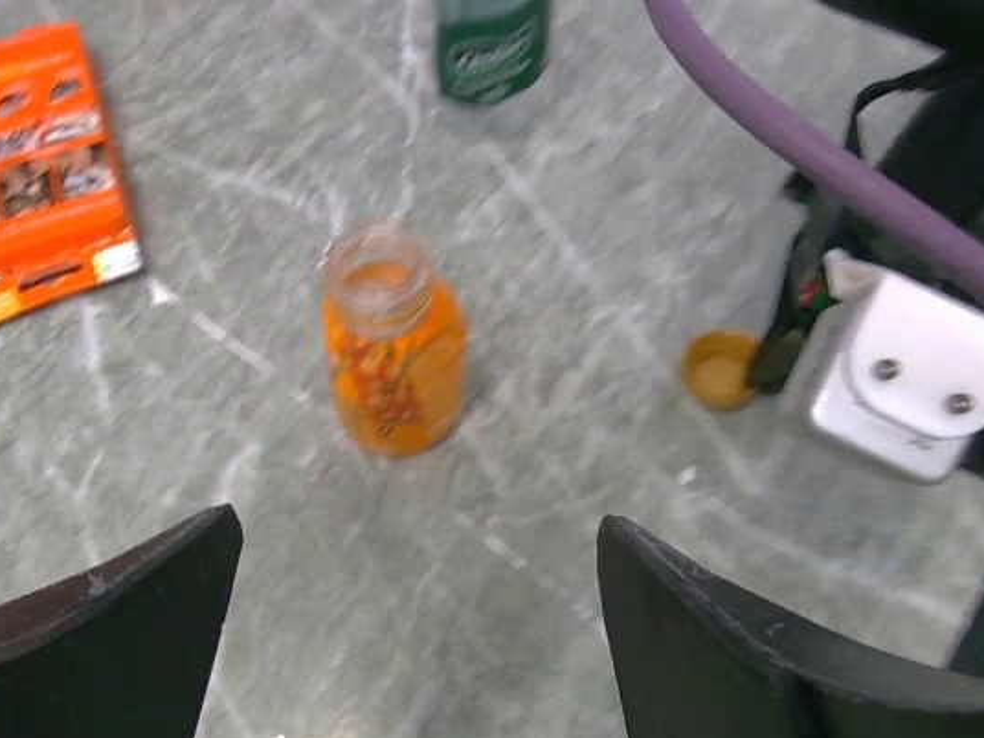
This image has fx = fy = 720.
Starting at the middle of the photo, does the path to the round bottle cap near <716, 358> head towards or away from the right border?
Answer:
Towards.
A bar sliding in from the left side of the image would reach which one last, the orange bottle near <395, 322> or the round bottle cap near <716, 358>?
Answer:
The round bottle cap.
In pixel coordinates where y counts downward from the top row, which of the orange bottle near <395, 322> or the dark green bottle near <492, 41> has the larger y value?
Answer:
The orange bottle.
